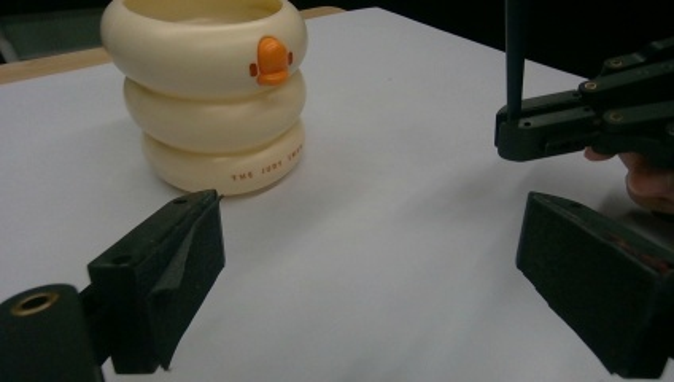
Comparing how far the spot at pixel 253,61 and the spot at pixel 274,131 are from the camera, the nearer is the spot at pixel 253,61.
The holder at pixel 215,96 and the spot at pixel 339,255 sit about 102 mm from each other.
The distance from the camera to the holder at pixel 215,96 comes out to 162 mm.
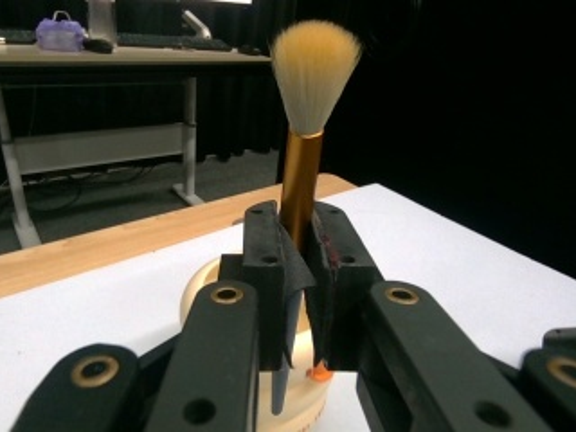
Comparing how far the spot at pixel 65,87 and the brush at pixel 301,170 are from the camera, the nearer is the brush at pixel 301,170.
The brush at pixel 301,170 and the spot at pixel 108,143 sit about 1638 mm from each other.
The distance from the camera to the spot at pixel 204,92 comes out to 2031 mm.
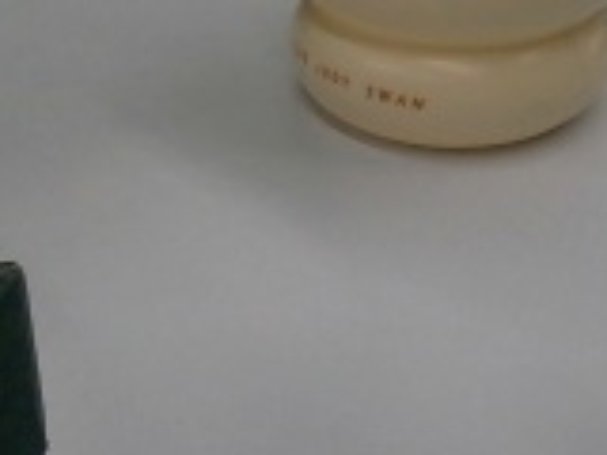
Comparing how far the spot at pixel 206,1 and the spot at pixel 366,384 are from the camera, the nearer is the spot at pixel 366,384.
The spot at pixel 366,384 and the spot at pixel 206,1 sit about 213 mm from each other.
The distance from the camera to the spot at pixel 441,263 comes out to 204 mm.
